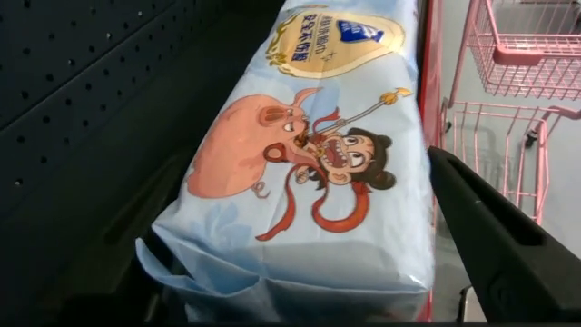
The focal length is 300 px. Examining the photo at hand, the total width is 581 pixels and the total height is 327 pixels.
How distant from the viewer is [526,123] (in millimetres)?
1245

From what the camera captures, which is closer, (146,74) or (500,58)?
(146,74)

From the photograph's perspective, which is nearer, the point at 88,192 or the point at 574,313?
the point at 574,313

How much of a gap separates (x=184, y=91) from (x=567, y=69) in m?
0.740

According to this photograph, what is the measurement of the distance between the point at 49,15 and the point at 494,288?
0.342 metres

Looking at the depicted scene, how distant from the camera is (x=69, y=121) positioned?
0.265 metres

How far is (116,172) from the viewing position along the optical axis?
0.258 m

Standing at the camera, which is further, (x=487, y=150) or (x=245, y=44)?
(x=487, y=150)

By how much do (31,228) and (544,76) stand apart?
0.880 m

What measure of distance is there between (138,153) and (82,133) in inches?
2.39

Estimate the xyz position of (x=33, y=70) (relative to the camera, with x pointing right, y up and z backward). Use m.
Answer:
(-0.204, 0.082, -0.235)

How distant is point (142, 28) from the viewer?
319mm

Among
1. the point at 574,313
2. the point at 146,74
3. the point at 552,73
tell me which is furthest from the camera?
the point at 552,73

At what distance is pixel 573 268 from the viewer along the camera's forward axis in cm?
6.9

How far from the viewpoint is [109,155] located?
269 millimetres

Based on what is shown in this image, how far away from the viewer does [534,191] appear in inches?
41.12

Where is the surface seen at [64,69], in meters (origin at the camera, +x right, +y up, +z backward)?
(-0.195, 0.090, -0.256)

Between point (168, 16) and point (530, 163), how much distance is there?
133.6cm

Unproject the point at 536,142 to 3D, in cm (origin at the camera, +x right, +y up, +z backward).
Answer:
(100.3, 11.9, -116.3)

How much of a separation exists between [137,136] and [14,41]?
0.109 m

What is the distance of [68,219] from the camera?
0.755 ft

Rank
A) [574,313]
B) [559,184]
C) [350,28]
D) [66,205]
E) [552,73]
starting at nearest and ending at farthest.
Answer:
[574,313] < [350,28] < [66,205] < [552,73] < [559,184]

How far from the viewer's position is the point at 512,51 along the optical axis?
602 millimetres
